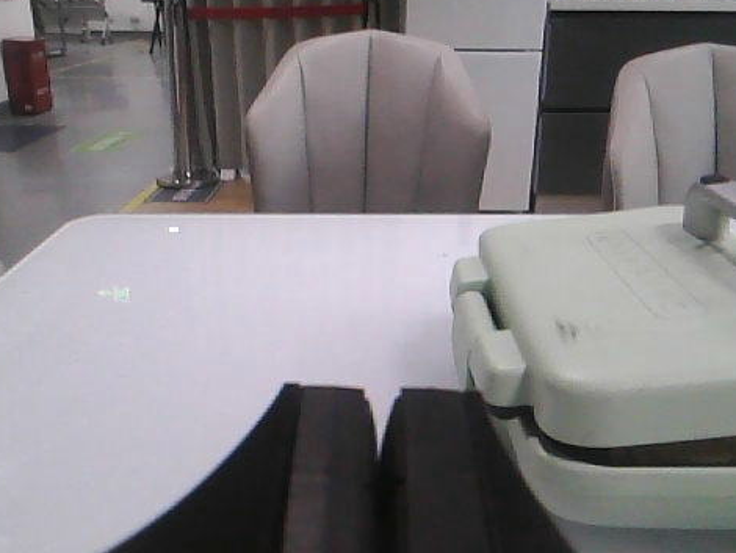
Checking: how far is pixel 360,401 from my camera right now (cm)? A rough figure will do. Return JSON. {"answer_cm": 11}
Estimate the depth separation of pixel 440,174 relative to pixel 448,442. [cm] A rough figure will do. Return JSON. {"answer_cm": 146}
What's the distance from my viewpoint to pixel 223,524 (cm)? A rough figure will do. Return JSON. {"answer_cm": 8}
Camera distance of pixel 93,524 (cm)? A rough figure will do. Return JSON. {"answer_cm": 41}
Measure how far pixel 360,401 and pixel 223,524 are from each other. [cm] A rough figure will do. Return JSON. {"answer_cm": 3}
How far off is pixel 497,517 from whoever took this picture (cm)? A rough figure will do. Return JSON. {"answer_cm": 8}
I want to know how far pixel 440,174 is from pixel 448,442. [cm] A rough figure will do. Return JSON. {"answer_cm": 148}
